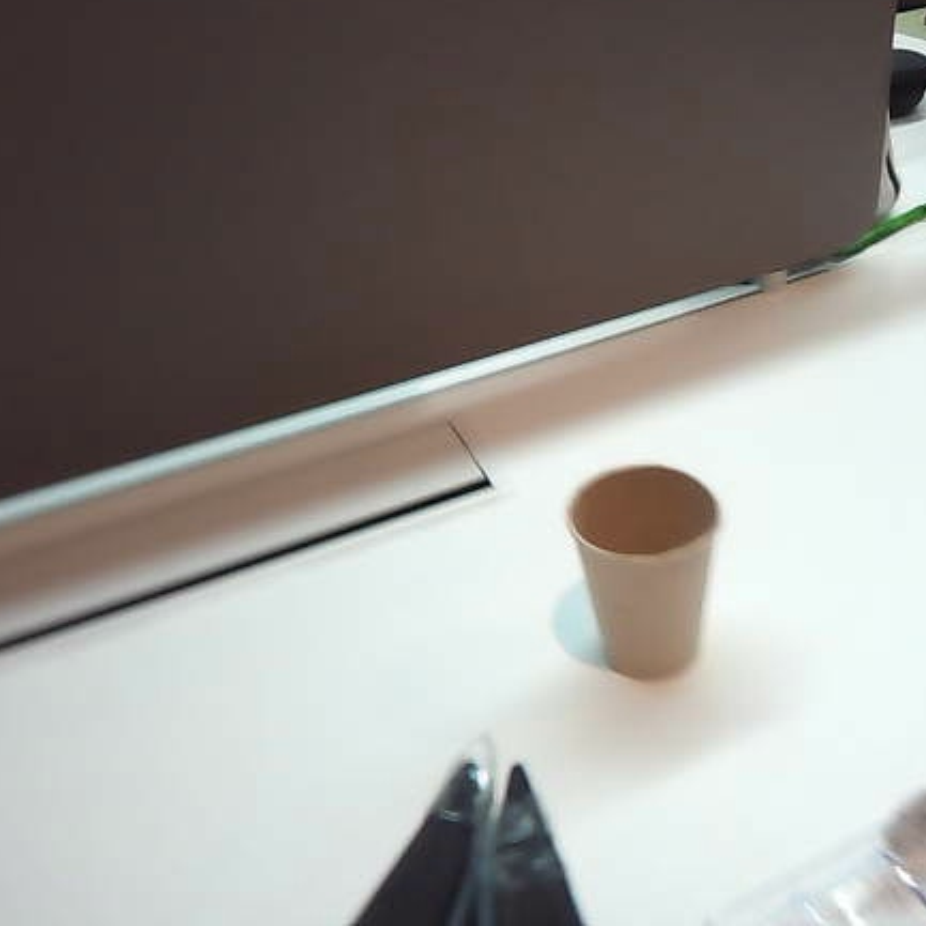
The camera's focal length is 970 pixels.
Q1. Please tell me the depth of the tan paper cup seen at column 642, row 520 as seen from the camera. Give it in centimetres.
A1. 50.5 cm, roughly.

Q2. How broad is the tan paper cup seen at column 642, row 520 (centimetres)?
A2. Looks like 5.8 cm.

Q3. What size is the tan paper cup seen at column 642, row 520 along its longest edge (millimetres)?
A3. About 108 mm, I think.

